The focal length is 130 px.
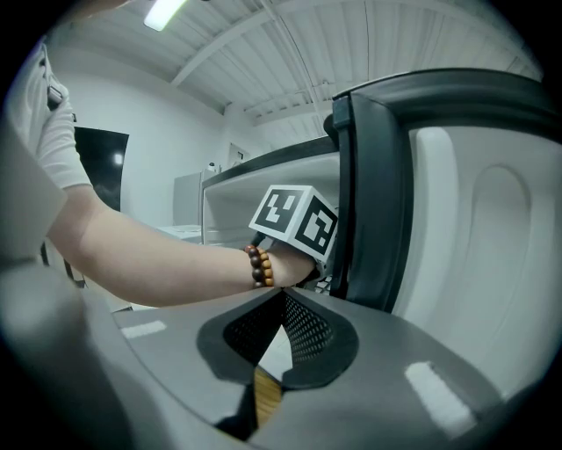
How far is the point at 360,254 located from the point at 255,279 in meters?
0.102

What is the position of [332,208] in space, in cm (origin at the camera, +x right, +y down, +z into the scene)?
(5.8, -1.6, 15.2)

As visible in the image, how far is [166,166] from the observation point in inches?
46.07

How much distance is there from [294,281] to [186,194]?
148.9 cm

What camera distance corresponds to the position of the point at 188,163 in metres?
1.405

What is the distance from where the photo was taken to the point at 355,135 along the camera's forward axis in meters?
0.063

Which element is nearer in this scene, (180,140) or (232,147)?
(180,140)

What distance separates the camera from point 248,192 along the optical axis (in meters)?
0.321

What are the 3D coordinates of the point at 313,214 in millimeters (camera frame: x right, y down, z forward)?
(31, -8, 136)

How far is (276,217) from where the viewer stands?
0.463 feet

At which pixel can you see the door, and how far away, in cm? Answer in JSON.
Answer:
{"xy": [378, 202], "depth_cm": 5.2}

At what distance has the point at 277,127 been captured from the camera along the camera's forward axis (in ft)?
8.125

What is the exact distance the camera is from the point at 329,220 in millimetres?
150

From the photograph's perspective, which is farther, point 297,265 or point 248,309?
point 297,265

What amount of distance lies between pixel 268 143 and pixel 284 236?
10.436 feet

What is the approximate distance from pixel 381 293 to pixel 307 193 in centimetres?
10.5

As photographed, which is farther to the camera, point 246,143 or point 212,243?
point 246,143

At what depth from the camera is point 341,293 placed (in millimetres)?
76
